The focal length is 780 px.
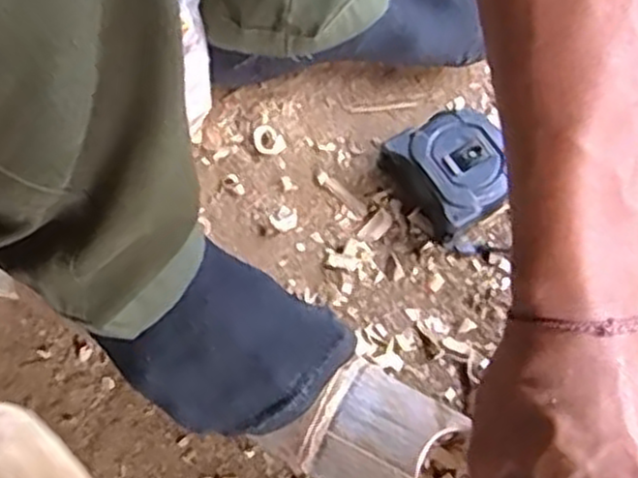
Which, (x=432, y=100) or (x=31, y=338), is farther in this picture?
(x=432, y=100)

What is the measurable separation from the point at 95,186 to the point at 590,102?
0.614ft

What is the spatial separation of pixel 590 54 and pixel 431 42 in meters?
0.360

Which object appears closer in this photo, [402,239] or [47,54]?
[47,54]

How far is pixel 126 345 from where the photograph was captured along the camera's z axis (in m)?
0.427

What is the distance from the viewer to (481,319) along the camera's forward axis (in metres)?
0.557

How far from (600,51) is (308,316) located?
0.240m

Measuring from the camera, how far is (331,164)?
59.8 centimetres

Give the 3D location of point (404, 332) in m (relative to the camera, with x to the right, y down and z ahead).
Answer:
(0.060, 0.066, 0.552)

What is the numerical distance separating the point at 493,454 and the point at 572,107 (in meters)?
0.120

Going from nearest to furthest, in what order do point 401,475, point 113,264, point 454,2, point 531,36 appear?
point 531,36
point 113,264
point 401,475
point 454,2

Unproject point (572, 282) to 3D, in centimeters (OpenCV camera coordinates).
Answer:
(8.4, 1.4, 26.1)

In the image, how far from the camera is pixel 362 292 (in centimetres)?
56.1

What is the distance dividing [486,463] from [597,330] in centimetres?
6.0

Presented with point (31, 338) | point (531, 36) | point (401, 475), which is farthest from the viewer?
point (31, 338)

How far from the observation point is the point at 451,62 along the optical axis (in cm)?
61.1

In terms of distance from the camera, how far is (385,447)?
420 mm

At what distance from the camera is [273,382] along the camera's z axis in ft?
1.388

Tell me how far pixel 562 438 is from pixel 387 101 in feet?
1.341

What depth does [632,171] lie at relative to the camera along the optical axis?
0.263m

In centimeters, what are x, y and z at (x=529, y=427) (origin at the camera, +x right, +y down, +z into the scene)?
(7.0, 6.3, 26.3)

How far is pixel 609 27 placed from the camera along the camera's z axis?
0.810 feet

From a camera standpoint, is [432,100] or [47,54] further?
[432,100]
